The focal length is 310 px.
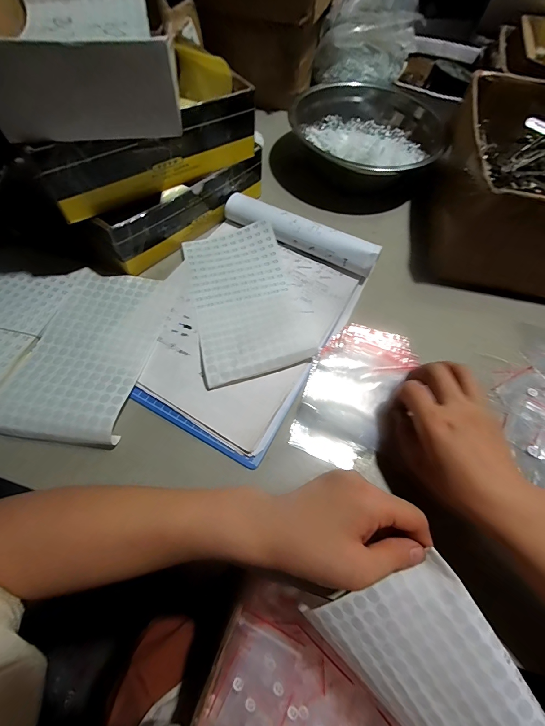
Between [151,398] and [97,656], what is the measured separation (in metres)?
0.923

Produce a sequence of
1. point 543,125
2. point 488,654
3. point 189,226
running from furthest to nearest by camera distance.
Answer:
point 543,125 > point 189,226 > point 488,654

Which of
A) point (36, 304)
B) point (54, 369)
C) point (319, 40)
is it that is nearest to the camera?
point (54, 369)

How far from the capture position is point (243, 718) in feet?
0.992

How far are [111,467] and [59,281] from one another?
0.786 feet

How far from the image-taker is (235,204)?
42.7 cm

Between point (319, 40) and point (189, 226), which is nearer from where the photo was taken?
point (189, 226)

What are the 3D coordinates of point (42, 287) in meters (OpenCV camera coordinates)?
(-0.275, -0.090, 0.372)

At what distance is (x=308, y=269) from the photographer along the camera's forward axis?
414 millimetres

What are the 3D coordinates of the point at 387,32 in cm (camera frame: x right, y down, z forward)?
(21.3, -61.1, 57.5)

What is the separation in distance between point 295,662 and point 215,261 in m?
0.453

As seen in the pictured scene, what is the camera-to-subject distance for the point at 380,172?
460 millimetres

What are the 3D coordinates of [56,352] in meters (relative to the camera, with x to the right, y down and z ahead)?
(-0.232, -0.011, 0.334)

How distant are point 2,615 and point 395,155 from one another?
659 mm

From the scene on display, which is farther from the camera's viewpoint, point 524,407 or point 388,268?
point 388,268

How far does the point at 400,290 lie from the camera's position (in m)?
0.432

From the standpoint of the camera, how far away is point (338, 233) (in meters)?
0.403

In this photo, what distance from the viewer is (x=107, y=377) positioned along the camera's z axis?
320mm

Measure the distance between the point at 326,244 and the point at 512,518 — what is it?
0.339 metres

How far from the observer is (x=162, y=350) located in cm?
34.8

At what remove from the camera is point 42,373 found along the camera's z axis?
31.8 cm

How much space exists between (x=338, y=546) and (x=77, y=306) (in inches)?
14.54

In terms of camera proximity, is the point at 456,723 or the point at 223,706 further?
the point at 223,706
